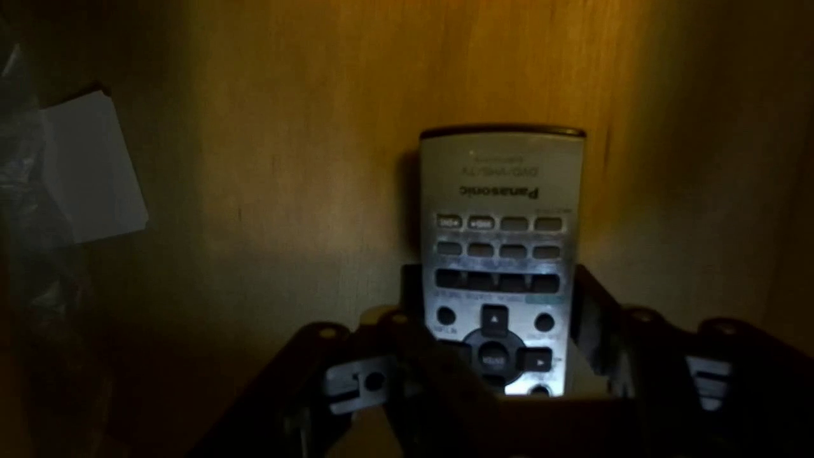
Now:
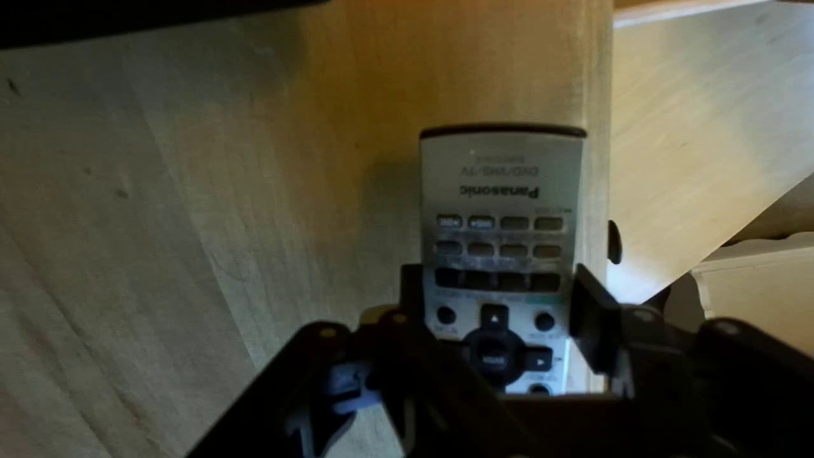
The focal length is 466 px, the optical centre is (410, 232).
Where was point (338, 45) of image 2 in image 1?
out of view
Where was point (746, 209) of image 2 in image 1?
out of view
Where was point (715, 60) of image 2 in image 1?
out of view
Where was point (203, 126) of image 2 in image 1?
out of view
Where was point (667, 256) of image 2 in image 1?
out of view
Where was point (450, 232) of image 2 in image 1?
moved
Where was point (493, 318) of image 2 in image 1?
moved
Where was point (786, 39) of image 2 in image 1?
out of view
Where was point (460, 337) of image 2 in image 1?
moved
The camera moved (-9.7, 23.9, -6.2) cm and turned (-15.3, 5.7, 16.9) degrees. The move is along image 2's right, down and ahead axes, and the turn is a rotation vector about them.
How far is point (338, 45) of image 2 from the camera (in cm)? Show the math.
Match in image 1: out of view, so can't triangulate
Estimated depth ~ 17.9 cm
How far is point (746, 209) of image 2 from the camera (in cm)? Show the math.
Match in image 1: out of view, so can't triangulate
Estimated depth ~ 59.3 cm
